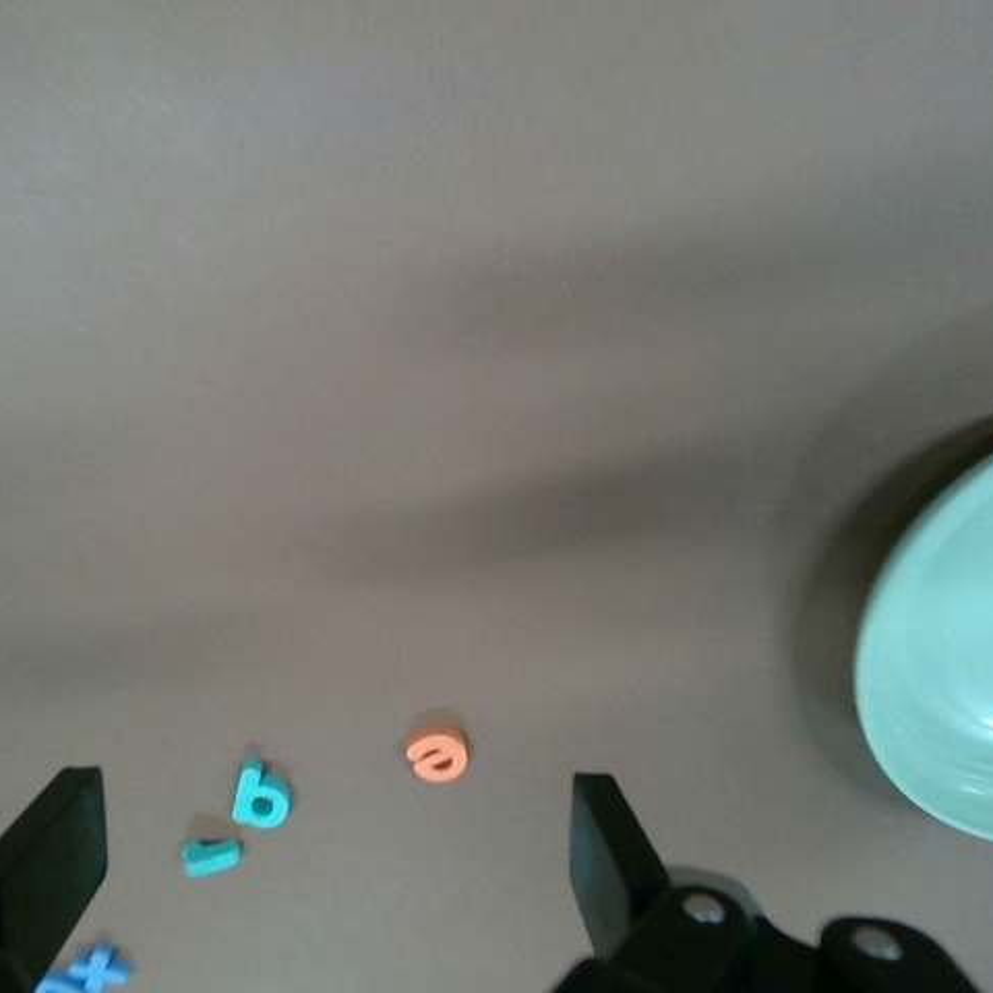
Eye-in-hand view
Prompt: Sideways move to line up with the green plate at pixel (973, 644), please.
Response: Right 24.9 centimetres.

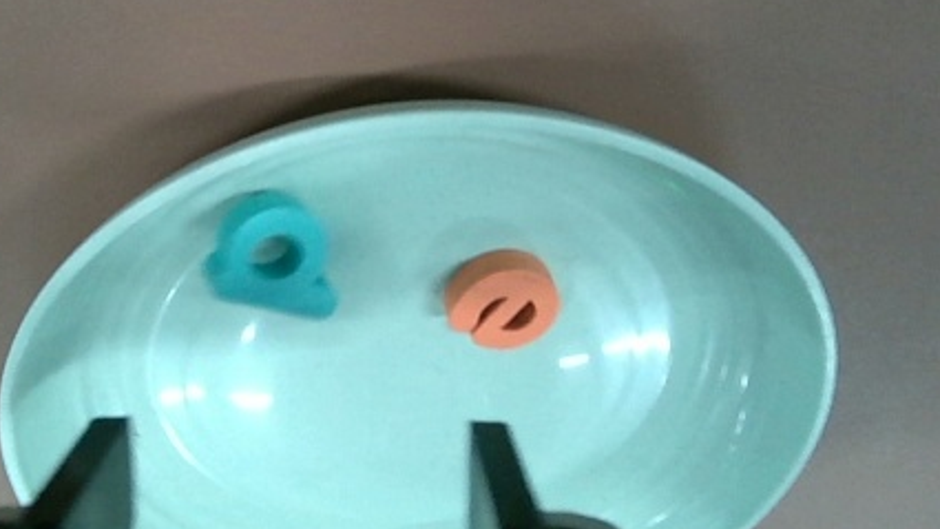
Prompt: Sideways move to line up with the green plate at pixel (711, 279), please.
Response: Right 9.4 centimetres.

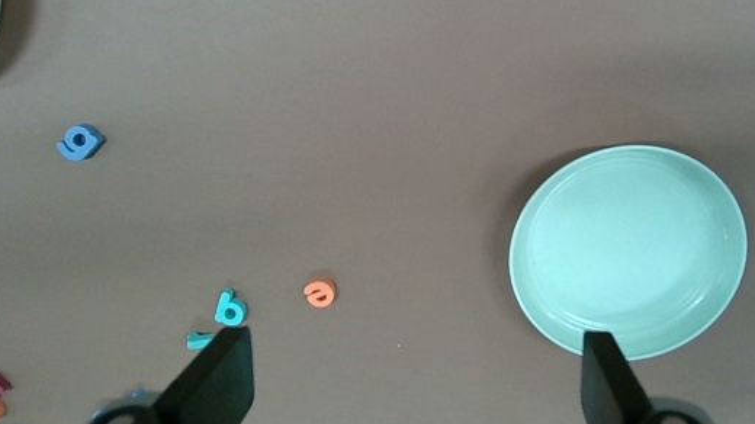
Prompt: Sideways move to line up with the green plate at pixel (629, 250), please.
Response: Right 16.2 centimetres.

